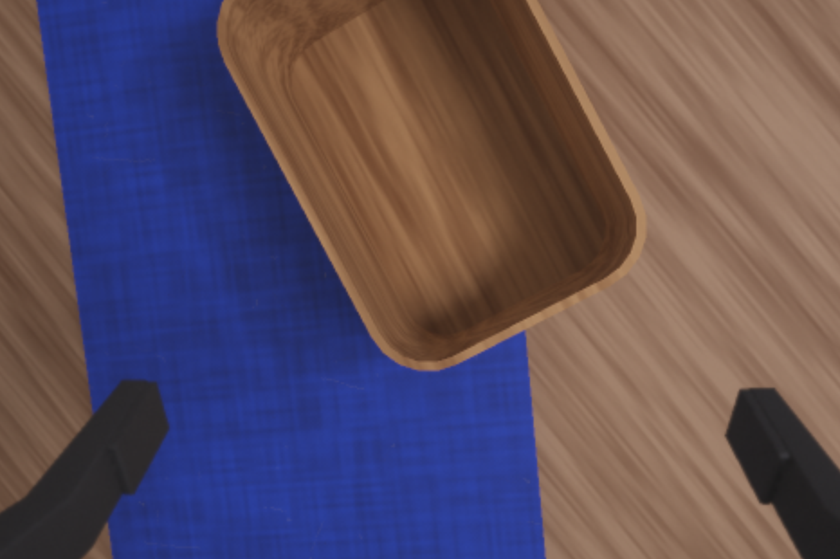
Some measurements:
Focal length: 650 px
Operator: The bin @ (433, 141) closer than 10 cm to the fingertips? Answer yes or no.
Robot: no
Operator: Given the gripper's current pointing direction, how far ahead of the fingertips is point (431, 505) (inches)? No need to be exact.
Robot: 6 in
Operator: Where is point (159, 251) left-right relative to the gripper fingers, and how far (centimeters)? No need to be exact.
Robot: left 15 cm
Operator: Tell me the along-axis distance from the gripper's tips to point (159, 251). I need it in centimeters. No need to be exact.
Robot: 21 cm
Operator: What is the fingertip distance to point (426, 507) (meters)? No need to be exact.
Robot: 0.24 m
